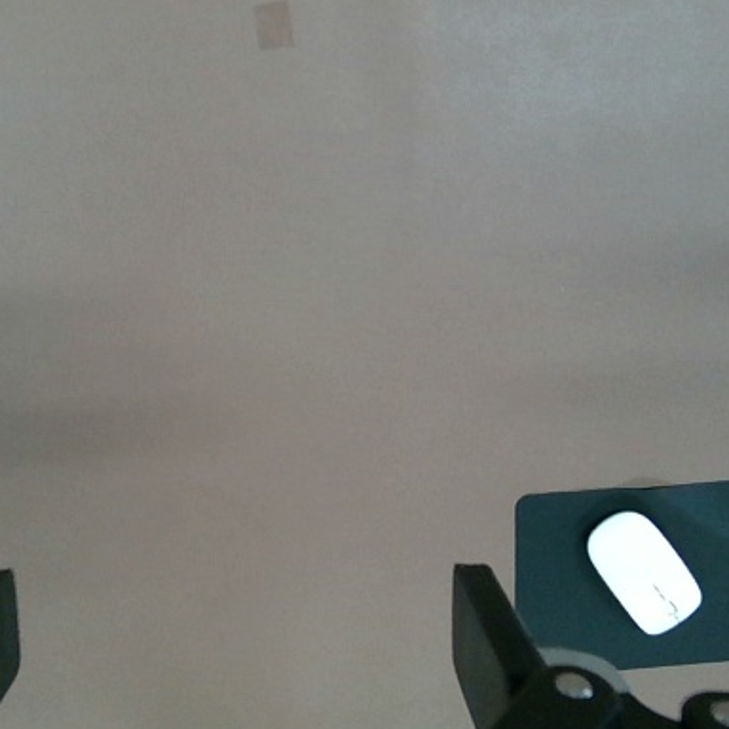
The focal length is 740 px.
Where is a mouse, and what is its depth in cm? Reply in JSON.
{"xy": [631, 555], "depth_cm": 56.1}
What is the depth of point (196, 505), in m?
0.56
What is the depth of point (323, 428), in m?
0.55
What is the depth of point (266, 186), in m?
0.52
